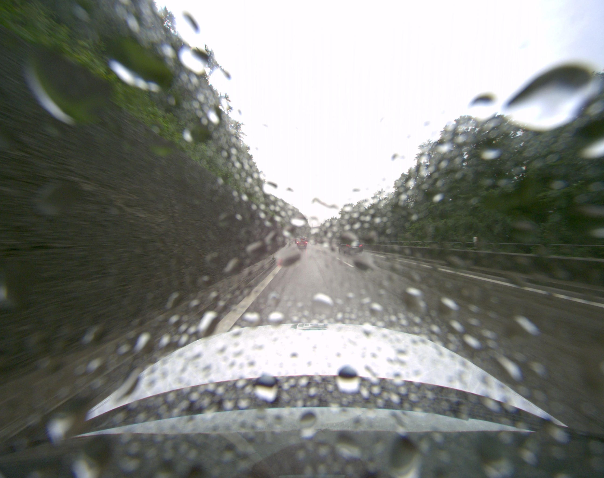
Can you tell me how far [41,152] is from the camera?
3.13 m

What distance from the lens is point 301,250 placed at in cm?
3648

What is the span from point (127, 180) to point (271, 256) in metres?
13.4

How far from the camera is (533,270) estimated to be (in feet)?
26.4

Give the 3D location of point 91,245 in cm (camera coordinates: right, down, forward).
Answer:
(-330, 12, 347)

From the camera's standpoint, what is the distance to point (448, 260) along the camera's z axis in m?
12.8

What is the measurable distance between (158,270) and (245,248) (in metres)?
6.83

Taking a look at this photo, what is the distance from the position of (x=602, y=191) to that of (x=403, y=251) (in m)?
12.3

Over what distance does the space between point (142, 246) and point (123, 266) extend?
699 mm

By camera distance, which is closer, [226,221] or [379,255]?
[226,221]

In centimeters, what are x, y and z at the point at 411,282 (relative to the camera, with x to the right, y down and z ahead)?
(366, 154, 786)

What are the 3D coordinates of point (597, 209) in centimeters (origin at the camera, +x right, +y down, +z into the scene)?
(1792, -168, 1393)

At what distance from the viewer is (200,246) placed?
6872 mm

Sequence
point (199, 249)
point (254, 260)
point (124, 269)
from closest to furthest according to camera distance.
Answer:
point (124, 269) < point (199, 249) < point (254, 260)

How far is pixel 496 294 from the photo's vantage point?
19.4 ft

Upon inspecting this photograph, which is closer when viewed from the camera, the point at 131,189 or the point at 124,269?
the point at 124,269

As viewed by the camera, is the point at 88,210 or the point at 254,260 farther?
the point at 254,260

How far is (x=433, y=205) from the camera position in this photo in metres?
27.2

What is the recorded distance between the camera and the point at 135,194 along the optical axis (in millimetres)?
4679

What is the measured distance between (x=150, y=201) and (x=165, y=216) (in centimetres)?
45

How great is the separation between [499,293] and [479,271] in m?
4.19

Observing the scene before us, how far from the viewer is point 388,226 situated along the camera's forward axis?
2084 inches

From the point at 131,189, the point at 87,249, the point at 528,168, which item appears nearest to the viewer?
the point at 87,249
